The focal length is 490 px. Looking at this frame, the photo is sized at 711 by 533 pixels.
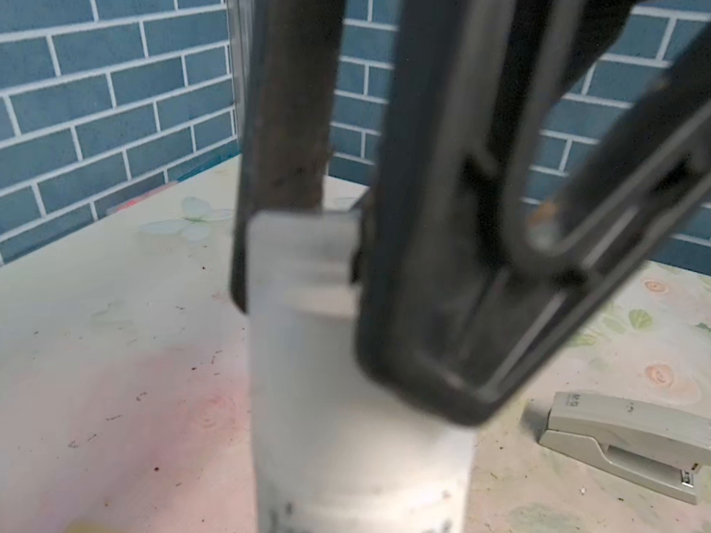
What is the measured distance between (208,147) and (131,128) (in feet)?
0.468

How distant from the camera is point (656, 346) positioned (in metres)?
0.453

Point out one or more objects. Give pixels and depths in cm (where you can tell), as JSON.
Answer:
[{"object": "white glue stick", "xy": [359, 529]}, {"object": "grey stapler", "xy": [634, 441], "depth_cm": 31.4}]

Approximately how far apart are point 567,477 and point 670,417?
0.242ft

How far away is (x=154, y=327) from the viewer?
0.431 metres

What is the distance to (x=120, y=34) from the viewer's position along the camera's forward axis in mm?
616

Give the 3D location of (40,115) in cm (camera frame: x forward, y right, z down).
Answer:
(54.8, -33.3, -14.4)

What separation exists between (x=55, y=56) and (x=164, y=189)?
0.175m

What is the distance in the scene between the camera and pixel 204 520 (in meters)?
0.277

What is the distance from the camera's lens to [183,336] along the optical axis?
1.389 ft

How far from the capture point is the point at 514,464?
1.072 ft

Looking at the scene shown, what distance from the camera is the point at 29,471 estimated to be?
29.8cm

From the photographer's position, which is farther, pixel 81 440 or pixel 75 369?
pixel 75 369

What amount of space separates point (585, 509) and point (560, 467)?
32 millimetres

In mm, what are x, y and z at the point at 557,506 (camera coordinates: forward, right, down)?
(301, 130, 145)

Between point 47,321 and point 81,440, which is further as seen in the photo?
point 47,321

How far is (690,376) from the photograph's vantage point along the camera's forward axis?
421 millimetres

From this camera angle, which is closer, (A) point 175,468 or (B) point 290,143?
(B) point 290,143
